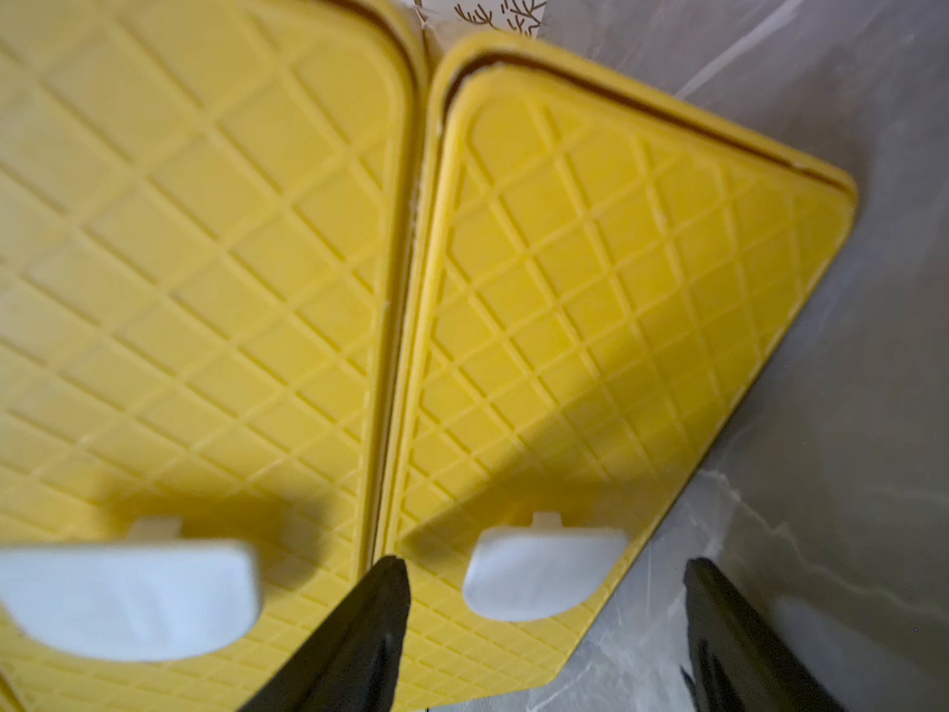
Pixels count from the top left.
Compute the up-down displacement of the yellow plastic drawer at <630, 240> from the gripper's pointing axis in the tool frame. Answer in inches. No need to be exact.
Moving 3 in up aligns it.

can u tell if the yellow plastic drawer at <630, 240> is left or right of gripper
Right, judging by the image.

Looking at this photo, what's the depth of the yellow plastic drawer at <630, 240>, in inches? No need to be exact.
Approximately 3 in.

